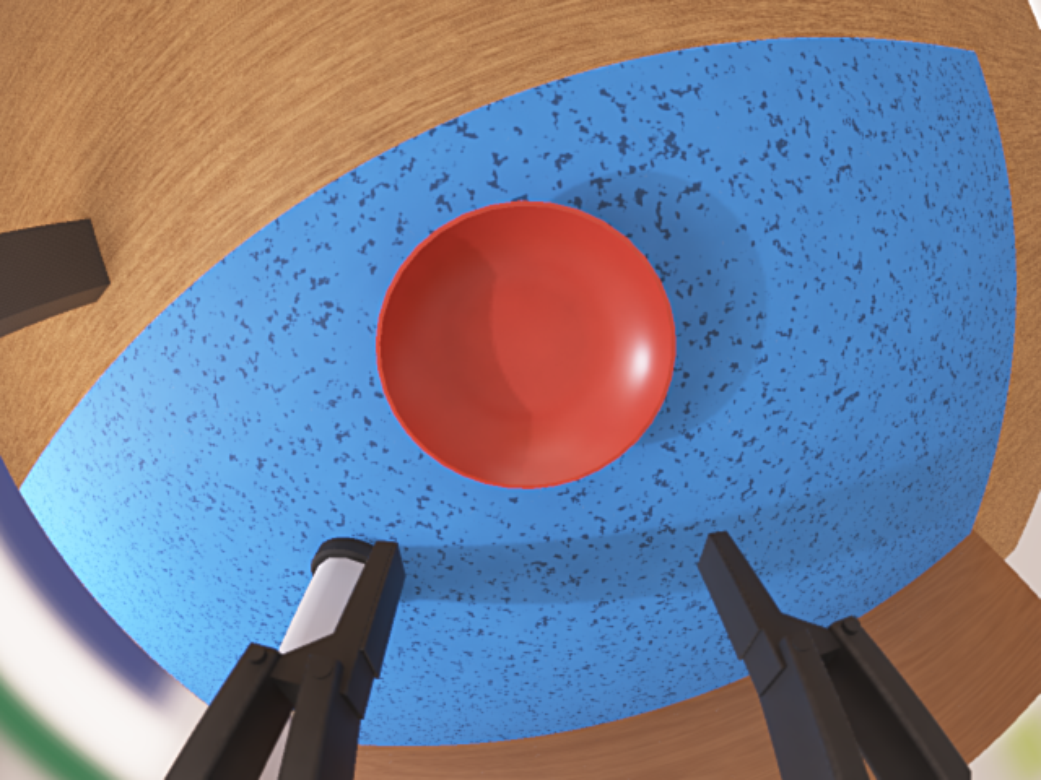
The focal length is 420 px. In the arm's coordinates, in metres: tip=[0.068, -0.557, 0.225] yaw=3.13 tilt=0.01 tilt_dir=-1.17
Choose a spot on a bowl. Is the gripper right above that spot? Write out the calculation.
Bowl: at (526, 345)
Where the gripper would land: (532, 349)
Gap right in the picture: about -0.004 m
Gap up in the picture: about 0.003 m
Picture right, in the arm's axes = (cos(yaw), sin(yaw)) = (cos(3.13), sin(3.13)) = (-1.000, 0.012)
Picture up, in the arm's axes = (-sin(yaw), cos(yaw)) = (-0.012, -1.000)
Move = gap right * picture right + gap up * picture up = -0.004 * (-1.000, 0.012) + 0.003 * (-0.012, -1.000) = (0.004, -0.003) m
Target = tip + move = (0.068, -0.557) + (0.004, -0.003) = (0.072, -0.560) m
Distance to move = sqrt(0.004^2 + (-0.003)^2) = 0.005 m
Lined up (within 0.02 m)? 0.005 < 0.02, so yes
